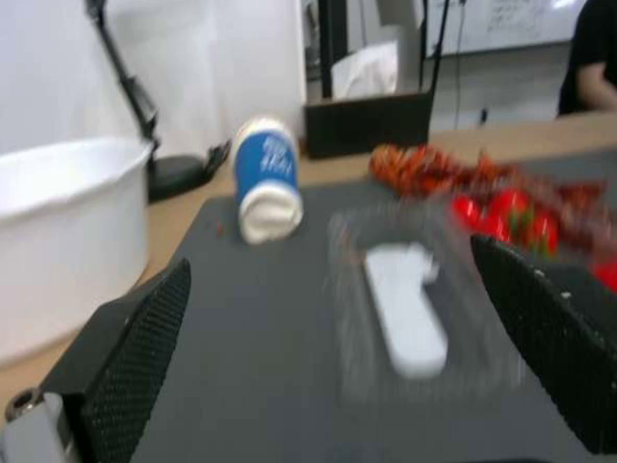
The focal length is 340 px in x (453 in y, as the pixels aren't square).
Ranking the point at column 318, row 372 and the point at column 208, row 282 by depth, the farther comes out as the point at column 208, row 282.
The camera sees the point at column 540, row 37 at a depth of two hundred forty-six centimetres.
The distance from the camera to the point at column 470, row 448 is seventeen centimetres.
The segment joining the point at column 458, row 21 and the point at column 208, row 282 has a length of two hundred sixty-two centimetres.
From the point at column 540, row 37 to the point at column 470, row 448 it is three hundred one centimetres.
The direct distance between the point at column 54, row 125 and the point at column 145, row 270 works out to fifty-four centimetres.
